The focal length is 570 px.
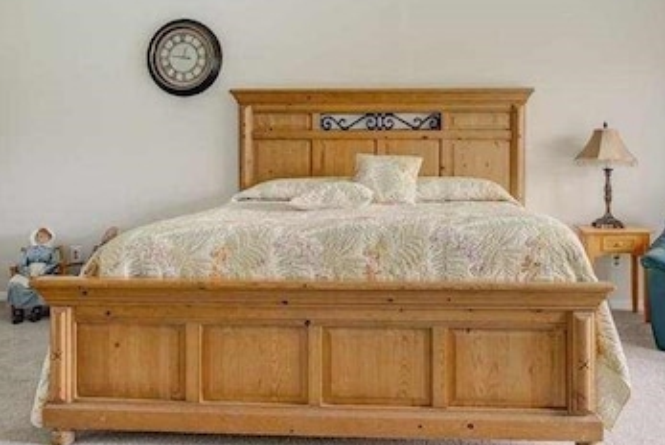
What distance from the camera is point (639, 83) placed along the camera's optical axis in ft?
12.9

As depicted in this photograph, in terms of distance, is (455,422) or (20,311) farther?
(20,311)

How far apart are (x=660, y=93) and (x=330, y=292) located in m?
3.19

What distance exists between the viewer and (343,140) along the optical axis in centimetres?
427

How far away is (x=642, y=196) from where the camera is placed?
4.04 meters

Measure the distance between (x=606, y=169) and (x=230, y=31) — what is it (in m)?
3.06

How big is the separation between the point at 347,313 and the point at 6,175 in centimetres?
380

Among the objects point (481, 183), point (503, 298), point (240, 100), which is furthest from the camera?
point (240, 100)

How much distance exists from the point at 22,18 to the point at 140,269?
11.0 feet

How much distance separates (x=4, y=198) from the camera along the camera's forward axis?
4.92m

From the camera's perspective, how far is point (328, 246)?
7.71ft

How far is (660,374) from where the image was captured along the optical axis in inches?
114

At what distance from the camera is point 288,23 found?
14.3 ft

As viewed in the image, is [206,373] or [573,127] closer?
[206,373]

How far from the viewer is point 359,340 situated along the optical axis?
7.59 feet

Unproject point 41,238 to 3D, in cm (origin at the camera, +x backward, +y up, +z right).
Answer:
(-459, -9, -215)

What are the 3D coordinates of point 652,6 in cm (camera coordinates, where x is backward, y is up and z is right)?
(-384, 160, 238)

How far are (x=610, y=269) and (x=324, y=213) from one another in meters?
2.52

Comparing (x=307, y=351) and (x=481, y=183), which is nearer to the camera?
(x=307, y=351)

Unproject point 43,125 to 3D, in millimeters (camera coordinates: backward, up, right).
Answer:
(-4794, 798, -2281)

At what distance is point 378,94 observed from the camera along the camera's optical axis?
418 centimetres

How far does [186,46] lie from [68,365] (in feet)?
9.03

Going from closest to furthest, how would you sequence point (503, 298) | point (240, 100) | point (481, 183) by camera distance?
point (503, 298) < point (481, 183) < point (240, 100)
